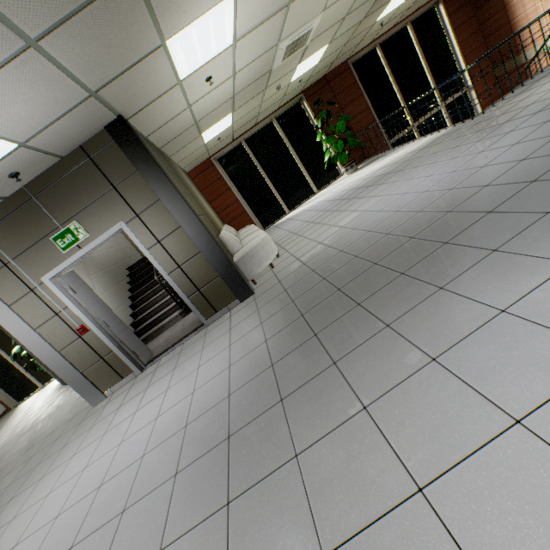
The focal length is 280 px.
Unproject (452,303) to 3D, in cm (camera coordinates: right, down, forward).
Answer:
(124, 20, 192)

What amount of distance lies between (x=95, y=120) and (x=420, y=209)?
4432 millimetres

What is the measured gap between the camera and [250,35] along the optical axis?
13.8ft

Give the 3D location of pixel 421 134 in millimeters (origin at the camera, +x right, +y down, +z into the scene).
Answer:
(5878, -5636, 11031)

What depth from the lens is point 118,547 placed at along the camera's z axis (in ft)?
6.11

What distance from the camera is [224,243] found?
5.56 m

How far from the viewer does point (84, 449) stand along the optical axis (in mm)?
3533

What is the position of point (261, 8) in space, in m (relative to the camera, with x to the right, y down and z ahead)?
(-0.18, -3.63, 3.74)

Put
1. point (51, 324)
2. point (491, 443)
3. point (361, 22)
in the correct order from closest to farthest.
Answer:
point (491, 443), point (51, 324), point (361, 22)

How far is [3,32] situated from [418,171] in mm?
5580

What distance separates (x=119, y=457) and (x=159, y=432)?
1.77 ft

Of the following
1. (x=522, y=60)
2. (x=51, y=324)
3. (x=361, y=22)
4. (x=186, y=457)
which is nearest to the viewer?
(x=186, y=457)

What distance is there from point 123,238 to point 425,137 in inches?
394

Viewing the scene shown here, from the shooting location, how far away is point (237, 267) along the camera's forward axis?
487 centimetres

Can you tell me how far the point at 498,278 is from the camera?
186 centimetres

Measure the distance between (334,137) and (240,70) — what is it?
522cm

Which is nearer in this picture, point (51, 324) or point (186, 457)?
point (186, 457)

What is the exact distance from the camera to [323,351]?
2314 mm

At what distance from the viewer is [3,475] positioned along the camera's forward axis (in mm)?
4625

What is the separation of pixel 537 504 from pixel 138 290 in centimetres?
825

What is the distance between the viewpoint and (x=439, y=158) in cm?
499

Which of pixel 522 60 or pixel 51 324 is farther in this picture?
pixel 522 60

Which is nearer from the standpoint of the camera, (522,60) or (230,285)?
(230,285)
